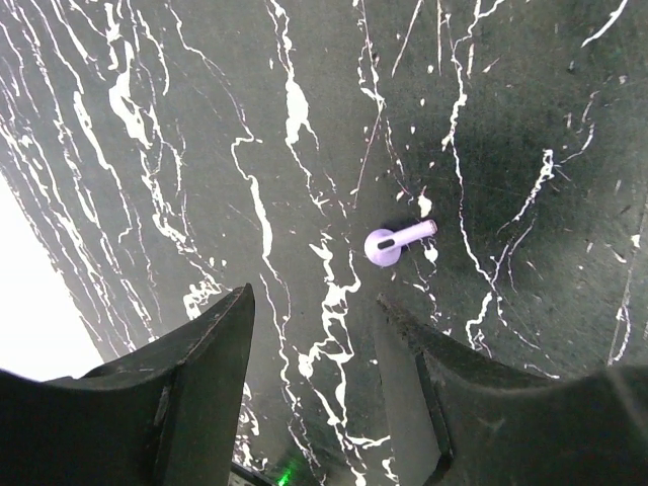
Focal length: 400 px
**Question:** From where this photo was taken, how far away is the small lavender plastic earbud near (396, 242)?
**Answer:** 16.8 centimetres

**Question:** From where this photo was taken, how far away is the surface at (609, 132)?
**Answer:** 11.6 centimetres

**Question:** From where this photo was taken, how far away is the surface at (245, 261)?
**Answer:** 24.4 centimetres

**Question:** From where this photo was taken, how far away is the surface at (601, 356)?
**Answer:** 14.9 centimetres

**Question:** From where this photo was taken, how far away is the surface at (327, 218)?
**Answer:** 19.1 centimetres

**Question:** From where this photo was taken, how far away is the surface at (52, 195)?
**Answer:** 35.6 centimetres

